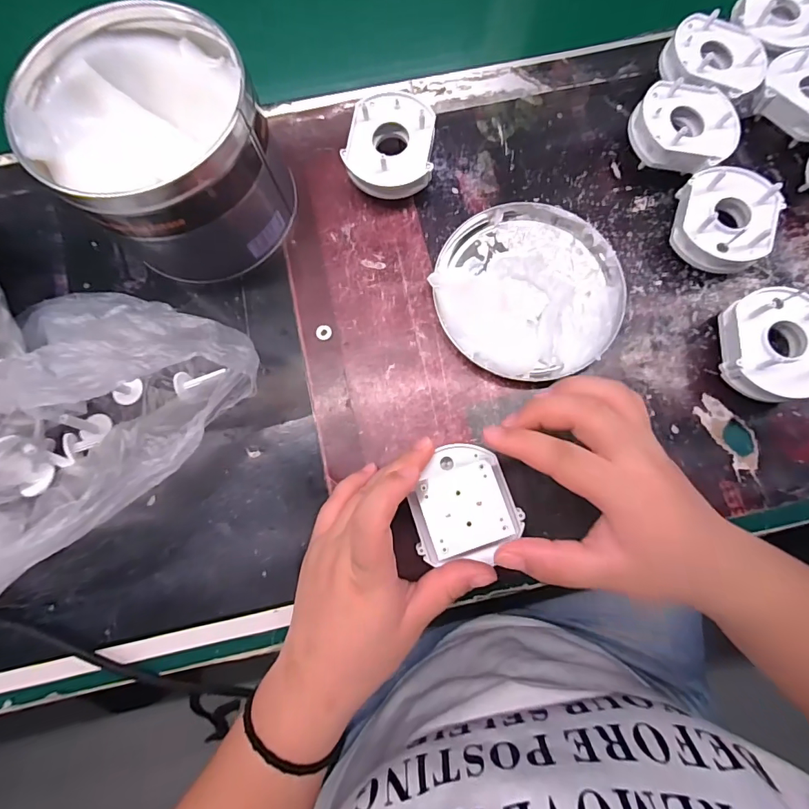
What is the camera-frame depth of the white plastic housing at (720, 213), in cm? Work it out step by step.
Opposite edges: (673, 221), (779, 221)
True size across the line of sight ≈ 7.4 cm
Apparent size = 779 − 673 = 106 px
Focal length ≈ 440 px
Distance = focal length × true size / apparent size = 440 × 7.4 / 106 = 30.7 cm
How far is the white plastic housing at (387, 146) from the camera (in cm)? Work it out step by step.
Opposite edges: (391, 91), (390, 201)
True size across the line of sight ≈ 8.0 cm
Apparent size = √((391 − 390)² + (201 − 91)²) = 110 px
Distance = focal length × true size / apparent size = 440 × 8.0 / 110 = 32.0 cm
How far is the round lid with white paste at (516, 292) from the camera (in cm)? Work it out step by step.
Opposite edges: (432, 292), (627, 292)
True size across the line of sight ≈ 13.4 cm
Apparent size = 627 − 432 = 195 px
Distance = focal length × true size / apparent size = 440 × 13.4 / 195 = 30.2 cm
